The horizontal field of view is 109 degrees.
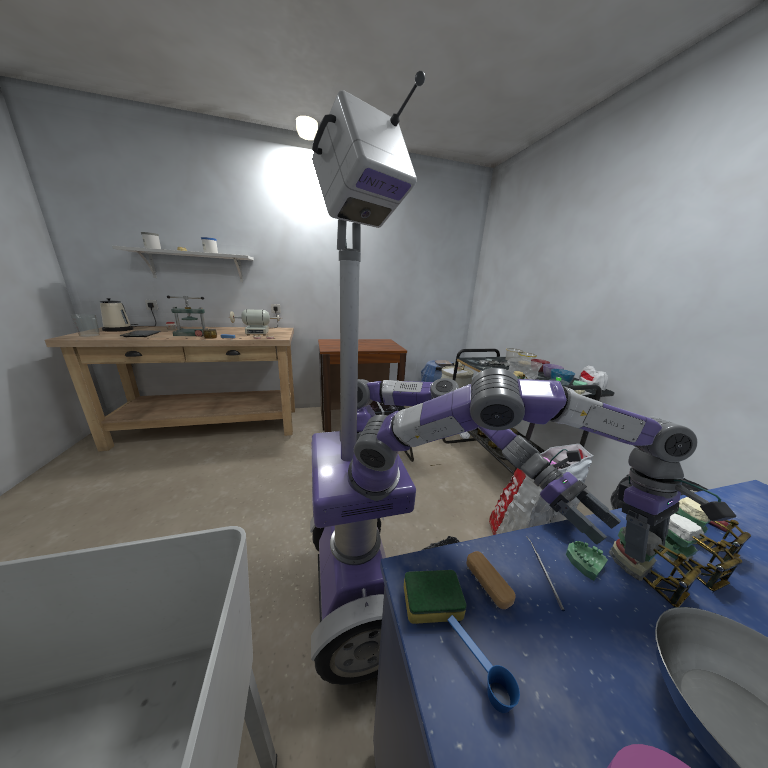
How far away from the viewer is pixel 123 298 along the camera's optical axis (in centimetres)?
226.6

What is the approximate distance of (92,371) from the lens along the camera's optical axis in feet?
7.78

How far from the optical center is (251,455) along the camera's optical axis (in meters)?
2.14

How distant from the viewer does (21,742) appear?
46.3 cm

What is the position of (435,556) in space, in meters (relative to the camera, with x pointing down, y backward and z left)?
(0.353, -0.554, -0.105)

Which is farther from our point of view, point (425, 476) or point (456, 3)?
point (425, 476)

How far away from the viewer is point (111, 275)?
2.20m

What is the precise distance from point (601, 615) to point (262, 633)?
1.20 m

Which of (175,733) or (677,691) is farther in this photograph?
(175,733)

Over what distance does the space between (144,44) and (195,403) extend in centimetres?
223.9

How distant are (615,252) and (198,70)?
2699 millimetres

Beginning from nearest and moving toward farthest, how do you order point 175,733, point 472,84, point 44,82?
point 175,733 < point 472,84 < point 44,82

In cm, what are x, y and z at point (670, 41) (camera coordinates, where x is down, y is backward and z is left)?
(-159.5, -125.9, -133.5)

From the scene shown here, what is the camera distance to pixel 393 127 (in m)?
0.58

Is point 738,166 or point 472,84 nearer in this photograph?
point 738,166

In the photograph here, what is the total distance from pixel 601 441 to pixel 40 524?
3.32m

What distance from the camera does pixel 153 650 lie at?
556 mm

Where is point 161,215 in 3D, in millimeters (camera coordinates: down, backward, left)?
(-1338, -2147, 1767)

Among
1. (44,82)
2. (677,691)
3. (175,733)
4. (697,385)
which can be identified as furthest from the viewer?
(44,82)

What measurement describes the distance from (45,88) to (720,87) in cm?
382.2

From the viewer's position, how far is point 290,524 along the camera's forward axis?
155.4 cm

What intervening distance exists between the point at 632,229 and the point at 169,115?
319.5cm

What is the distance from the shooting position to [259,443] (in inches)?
90.75
